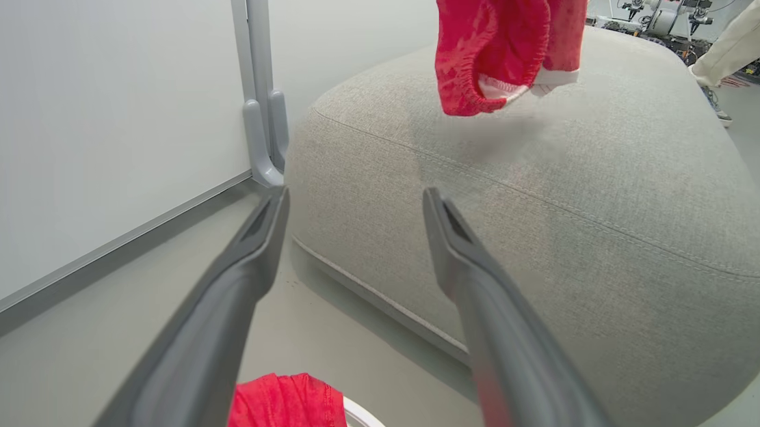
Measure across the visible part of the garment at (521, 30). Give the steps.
True size ≈ 12.5 cm
Edge pixels: (439, 30), (582, 30)
Size in pixels = 582 - 439 = 143 px
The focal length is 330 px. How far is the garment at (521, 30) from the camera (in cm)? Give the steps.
Distance from the camera = focal length × true size / size in pixels = 330 × 12.5 / 143 = 28.8 cm
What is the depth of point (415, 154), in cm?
37.9
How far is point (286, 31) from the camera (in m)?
0.694
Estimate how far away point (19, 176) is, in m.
0.430
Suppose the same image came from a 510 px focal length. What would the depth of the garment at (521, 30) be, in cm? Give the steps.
Distance from the camera = focal length × true size / size in pixels = 510 × 12.5 / 143 = 44.6 cm
